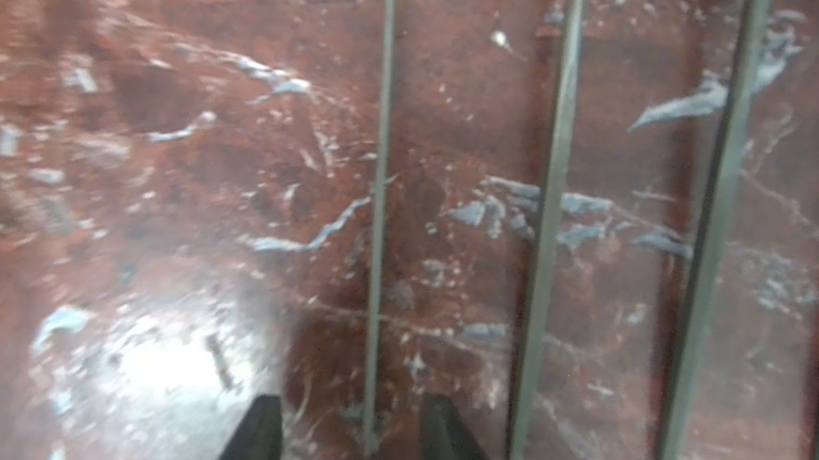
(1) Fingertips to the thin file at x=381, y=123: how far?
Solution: 6.1 cm
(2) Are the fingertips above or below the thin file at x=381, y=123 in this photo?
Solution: below
